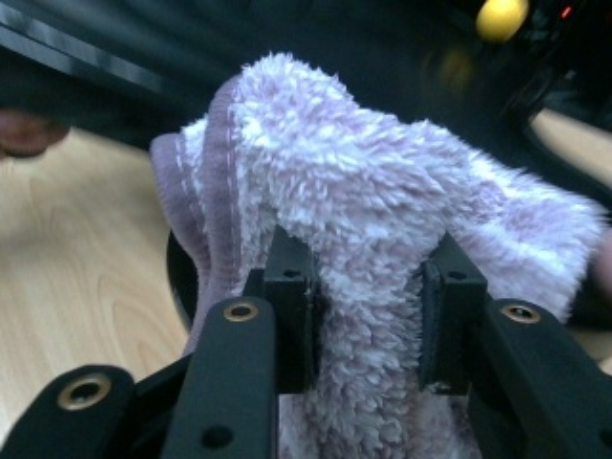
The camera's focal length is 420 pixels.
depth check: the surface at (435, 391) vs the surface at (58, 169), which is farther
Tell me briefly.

The surface at (58, 169) is deeper.

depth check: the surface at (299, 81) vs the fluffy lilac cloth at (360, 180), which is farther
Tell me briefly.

The surface at (299, 81) is deeper.

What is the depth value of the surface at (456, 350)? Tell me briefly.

Maybe 7.9 centimeters.

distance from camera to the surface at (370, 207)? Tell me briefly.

The surface at (370, 207) sits about 8.7 centimeters away.

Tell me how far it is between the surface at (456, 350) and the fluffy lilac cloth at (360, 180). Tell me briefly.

Best guess: 3.9 centimeters.

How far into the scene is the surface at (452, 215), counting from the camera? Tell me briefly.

9.0 centimeters from the camera.

